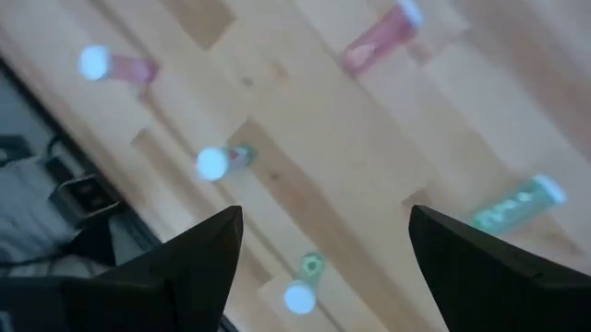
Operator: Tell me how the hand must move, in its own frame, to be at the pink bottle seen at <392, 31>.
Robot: Right 6.5 centimetres, up 7.5 centimetres and forward 16.8 centimetres.
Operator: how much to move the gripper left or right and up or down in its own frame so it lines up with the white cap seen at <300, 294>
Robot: Left 1.0 centimetres and down 12.6 centimetres.
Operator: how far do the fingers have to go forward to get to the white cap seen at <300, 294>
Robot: 9.4 centimetres.
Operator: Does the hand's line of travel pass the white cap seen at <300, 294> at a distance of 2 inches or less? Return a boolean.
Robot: False
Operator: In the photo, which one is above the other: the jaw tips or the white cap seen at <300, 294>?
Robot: The jaw tips.
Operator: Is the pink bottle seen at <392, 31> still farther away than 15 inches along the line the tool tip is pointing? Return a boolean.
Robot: False
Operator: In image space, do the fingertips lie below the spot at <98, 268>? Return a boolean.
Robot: False.
